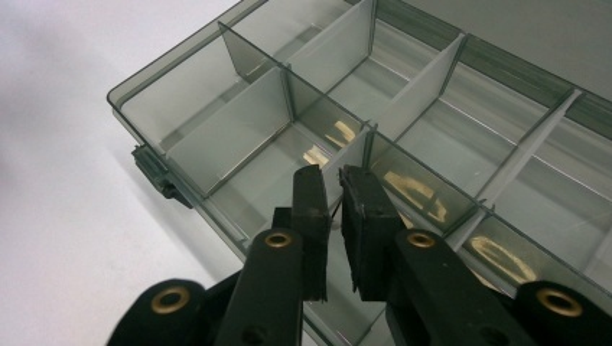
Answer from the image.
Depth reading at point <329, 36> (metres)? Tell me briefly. 0.147 m from the camera.
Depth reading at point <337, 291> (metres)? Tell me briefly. 0.131 m from the camera.
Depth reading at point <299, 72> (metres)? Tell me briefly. 0.148 m from the camera.
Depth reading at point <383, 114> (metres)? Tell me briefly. 0.122 m from the camera.
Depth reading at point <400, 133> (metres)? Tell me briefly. 0.160 m from the camera.
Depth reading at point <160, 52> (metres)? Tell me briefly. 0.209 m from the camera.
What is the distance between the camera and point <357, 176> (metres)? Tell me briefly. Estimated at 0.088 m.
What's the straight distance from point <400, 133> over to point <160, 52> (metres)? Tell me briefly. About 0.164 m, straight-line.
